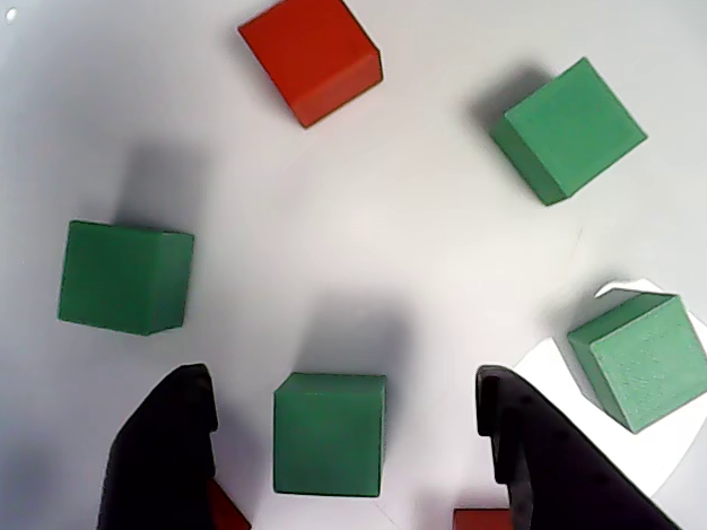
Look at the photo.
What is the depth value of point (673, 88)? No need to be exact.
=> 130 millimetres.
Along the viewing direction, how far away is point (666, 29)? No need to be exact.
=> 131 millimetres.
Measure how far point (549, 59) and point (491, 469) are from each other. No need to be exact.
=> 94 millimetres.
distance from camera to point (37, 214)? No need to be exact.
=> 135 millimetres.
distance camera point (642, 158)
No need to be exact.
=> 129 millimetres.
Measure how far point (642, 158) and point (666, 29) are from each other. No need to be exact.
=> 39 millimetres.
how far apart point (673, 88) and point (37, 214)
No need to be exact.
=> 162 millimetres.
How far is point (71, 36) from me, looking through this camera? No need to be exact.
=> 139 millimetres.
